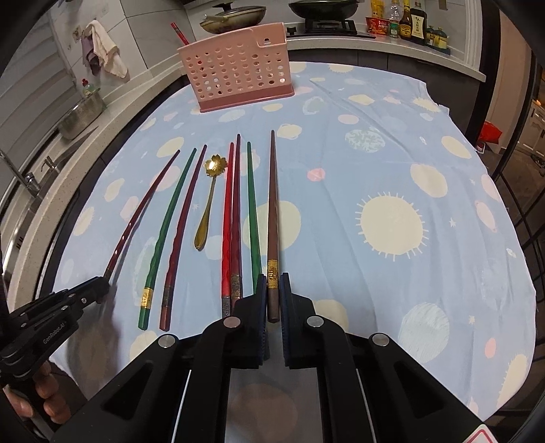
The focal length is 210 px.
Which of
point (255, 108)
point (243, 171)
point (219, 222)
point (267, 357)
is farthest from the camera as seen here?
point (255, 108)

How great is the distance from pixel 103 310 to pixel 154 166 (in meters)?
0.218

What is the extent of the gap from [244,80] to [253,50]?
61 millimetres

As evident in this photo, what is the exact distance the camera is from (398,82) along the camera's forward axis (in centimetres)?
32.9

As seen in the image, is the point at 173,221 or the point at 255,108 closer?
the point at 173,221

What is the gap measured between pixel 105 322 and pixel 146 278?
7.8cm

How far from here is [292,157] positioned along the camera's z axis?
0.226 metres

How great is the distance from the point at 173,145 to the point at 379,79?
45.2cm

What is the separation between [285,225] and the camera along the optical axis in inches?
7.11

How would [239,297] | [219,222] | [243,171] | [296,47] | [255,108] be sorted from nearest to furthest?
[239,297] → [219,222] → [243,171] → [255,108] → [296,47]

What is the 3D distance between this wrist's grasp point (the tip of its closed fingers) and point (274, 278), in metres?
0.006

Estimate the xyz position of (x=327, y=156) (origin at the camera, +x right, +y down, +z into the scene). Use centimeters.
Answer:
(5.9, -8.0, 21.9)

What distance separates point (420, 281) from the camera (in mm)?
133

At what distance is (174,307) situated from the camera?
15.6cm

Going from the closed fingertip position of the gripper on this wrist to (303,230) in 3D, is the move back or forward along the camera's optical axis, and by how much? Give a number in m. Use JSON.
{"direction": "forward", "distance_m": 0.046}

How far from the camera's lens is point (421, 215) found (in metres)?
0.162

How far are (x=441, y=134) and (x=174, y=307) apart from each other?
0.406 metres

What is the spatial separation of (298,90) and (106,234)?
398mm

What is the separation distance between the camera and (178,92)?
475 mm

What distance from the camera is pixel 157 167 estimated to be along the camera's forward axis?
0.897ft

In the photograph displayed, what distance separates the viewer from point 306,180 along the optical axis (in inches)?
8.05

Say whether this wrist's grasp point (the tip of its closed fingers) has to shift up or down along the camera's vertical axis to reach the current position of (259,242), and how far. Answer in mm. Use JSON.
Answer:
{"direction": "up", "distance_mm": 25}

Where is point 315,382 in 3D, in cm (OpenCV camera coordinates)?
(2.8, 10.2, 11.1)

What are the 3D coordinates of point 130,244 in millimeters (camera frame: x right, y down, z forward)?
(-165, 18, 202)

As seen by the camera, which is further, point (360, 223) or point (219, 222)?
point (219, 222)

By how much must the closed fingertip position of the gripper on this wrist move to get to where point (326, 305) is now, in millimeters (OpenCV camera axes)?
(36, 17, 11)

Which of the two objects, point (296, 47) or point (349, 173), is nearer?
point (349, 173)
